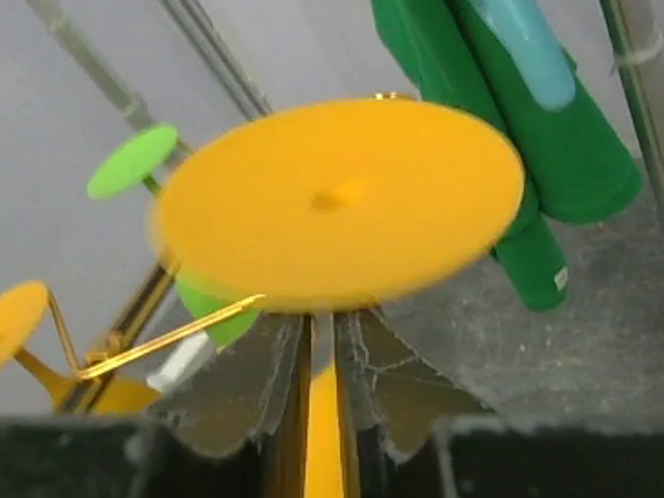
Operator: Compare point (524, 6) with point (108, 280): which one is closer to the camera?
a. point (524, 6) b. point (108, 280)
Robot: a
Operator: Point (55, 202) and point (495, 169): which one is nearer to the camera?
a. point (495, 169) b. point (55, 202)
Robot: a
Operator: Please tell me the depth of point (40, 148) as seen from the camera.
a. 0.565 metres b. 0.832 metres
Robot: b
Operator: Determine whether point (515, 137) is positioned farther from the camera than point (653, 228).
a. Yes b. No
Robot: b
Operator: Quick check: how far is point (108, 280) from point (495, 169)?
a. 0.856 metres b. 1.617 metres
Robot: a
